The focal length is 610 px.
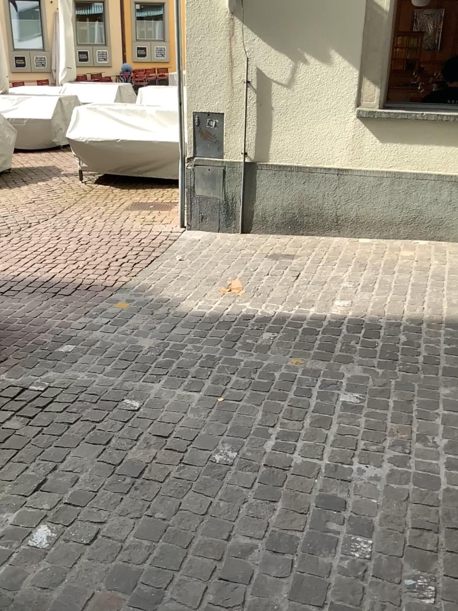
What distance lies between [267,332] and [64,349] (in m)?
1.25

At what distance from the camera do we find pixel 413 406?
2.96 m

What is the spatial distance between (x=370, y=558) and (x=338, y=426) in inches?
32.4

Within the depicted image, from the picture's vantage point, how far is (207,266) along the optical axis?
4.99 m

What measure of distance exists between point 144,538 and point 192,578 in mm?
251

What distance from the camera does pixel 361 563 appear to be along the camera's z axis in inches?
79.3

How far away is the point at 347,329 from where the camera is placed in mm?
3830

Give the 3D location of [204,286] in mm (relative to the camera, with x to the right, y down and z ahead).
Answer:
(-184, -142, 4562)

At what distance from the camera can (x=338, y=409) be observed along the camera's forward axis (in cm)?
296

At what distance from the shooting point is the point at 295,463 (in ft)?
8.35

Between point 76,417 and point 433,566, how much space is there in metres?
1.70

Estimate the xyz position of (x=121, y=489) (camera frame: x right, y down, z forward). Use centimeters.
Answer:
(-42, 72, 237)

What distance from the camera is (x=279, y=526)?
2183 millimetres

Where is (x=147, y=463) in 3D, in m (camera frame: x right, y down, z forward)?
(-0.34, 0.66, 2.54)

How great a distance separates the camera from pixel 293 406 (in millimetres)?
2991

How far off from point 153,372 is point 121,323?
2.46ft

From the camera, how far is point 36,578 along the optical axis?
192 centimetres
